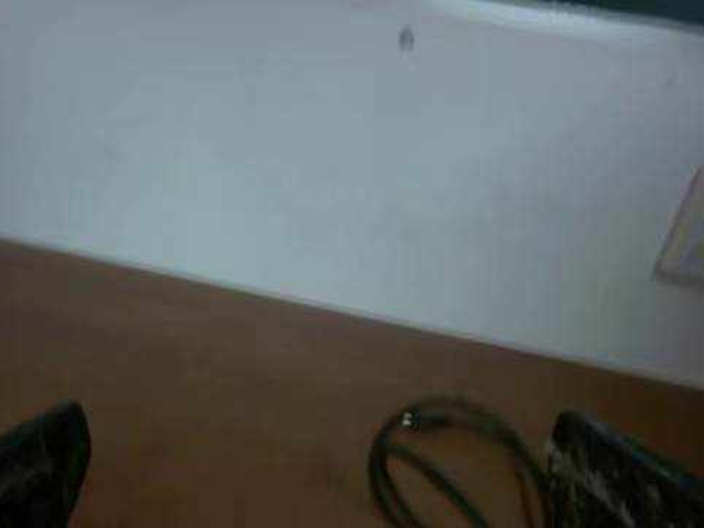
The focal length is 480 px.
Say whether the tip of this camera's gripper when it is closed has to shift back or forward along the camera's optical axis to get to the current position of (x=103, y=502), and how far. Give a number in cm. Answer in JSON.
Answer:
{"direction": "forward", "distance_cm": 20.4}

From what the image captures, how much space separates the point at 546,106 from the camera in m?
0.524

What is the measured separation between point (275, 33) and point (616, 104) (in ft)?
1.233

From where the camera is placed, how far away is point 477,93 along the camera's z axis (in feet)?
1.722

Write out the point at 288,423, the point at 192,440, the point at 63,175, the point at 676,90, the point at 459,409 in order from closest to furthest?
the point at 192,440 < the point at 288,423 < the point at 459,409 < the point at 676,90 < the point at 63,175

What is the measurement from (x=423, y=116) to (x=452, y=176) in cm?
7.6

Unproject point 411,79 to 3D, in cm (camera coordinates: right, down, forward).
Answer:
(6.5, -20.2, 52.5)

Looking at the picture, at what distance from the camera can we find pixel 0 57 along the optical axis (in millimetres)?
551

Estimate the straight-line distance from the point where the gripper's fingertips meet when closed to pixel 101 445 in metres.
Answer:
0.320

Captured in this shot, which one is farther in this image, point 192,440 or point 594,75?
point 594,75

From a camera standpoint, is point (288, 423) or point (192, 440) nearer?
point (192, 440)

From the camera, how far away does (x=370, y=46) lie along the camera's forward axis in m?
0.517

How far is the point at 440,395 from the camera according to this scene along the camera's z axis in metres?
0.491

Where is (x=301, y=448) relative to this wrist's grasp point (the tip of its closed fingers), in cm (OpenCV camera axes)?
(-3.5, 11.4, 28.7)

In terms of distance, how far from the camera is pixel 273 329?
54.7 cm

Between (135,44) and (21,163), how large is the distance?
228mm

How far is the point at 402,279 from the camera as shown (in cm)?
60.4

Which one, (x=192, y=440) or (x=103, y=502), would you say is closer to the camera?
(x=103, y=502)

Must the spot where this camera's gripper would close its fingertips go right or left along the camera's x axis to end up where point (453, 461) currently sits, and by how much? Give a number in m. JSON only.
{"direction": "right", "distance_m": 0.091}

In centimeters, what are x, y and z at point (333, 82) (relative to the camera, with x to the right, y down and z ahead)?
(-2.1, -20.3, 53.2)

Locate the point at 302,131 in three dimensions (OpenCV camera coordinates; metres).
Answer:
(-0.058, -0.155, 0.553)

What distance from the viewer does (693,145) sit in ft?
1.727

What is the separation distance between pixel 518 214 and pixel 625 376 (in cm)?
24.9

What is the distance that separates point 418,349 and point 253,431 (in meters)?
0.246

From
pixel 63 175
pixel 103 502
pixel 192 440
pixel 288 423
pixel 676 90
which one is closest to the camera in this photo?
pixel 103 502

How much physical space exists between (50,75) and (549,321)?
0.683m

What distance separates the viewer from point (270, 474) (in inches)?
13.75
